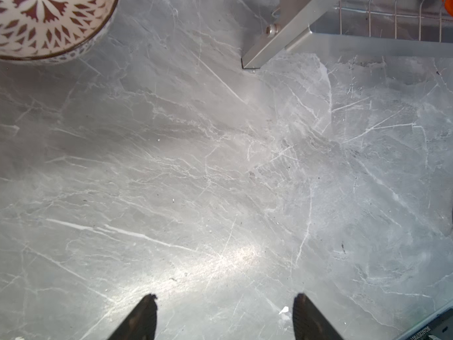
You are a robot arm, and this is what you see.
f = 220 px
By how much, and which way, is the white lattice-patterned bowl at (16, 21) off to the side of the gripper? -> Left by 0.138 m.
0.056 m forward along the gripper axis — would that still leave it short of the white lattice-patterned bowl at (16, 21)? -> Yep.
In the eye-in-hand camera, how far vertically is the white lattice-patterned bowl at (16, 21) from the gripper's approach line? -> Up by 0.111 m.
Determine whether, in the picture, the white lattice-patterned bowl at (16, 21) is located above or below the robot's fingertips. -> Above.
